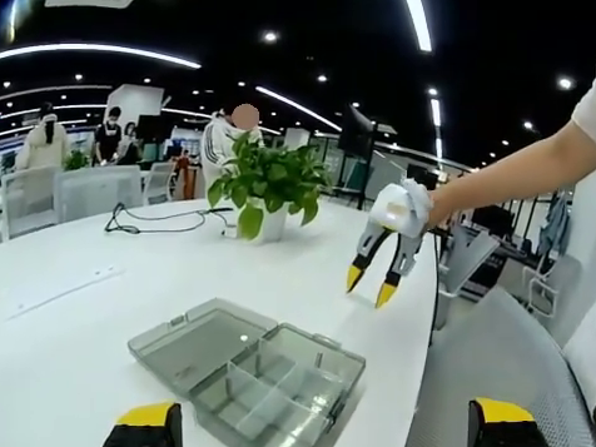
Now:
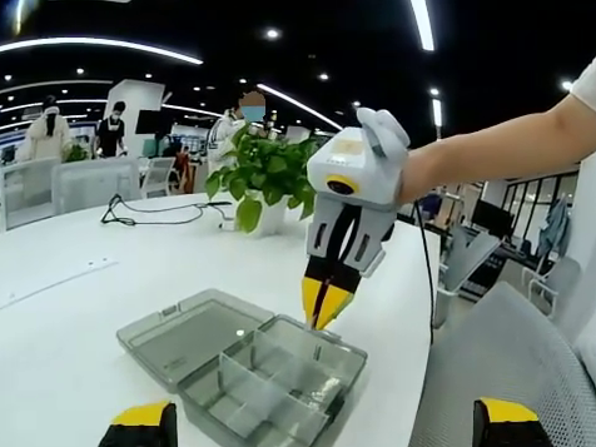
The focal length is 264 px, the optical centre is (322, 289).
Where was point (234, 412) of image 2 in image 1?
[243, 417]
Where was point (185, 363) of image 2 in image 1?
[195, 371]
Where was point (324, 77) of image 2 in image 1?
[323, 78]
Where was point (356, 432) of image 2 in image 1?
[355, 434]
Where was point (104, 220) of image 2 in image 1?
[108, 229]
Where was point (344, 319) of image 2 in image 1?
[344, 326]
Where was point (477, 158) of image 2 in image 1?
moved
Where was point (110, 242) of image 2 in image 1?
[115, 250]
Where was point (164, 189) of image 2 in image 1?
[165, 194]
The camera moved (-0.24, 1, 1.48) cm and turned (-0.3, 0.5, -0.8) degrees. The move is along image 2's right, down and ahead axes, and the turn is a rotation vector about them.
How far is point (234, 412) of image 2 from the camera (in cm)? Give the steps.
Match in image 1: (243, 417)
Lens distortion: too large to triangulate
Estimated depth ≈ 21.7 cm
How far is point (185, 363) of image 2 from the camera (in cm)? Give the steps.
Match in image 1: (195, 371)
Lens distortion: too large to triangulate
Estimated depth ≈ 22.1 cm
